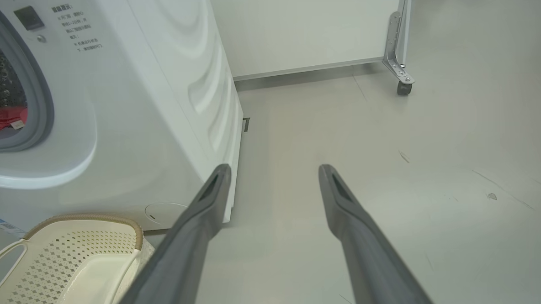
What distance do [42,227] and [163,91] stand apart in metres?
0.40

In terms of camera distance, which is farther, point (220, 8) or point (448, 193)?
point (220, 8)

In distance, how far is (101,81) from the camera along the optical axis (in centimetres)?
24.8

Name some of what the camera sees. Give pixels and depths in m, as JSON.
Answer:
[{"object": "castor", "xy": [402, 86], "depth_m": 0.751}, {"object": "basket", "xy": [65, 260], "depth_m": 0.443}]

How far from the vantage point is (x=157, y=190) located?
1.261 ft

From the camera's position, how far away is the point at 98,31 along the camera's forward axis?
216 millimetres

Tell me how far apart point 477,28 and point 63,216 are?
1732mm

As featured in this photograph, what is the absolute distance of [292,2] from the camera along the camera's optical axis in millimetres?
723

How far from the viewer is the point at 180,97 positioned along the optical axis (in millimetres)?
340

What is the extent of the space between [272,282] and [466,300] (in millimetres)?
329

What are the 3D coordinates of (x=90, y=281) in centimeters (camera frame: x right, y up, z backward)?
(-39.6, -28.5, -44.2)

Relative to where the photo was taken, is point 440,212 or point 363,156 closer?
point 440,212

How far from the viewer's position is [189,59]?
15.77 inches

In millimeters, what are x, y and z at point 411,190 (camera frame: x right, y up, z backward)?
(321, -87, -511)

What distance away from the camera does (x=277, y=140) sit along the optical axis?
28.10 inches

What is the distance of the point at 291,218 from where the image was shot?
0.50 meters

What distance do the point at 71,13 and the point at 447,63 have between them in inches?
44.38

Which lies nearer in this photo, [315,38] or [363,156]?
[363,156]
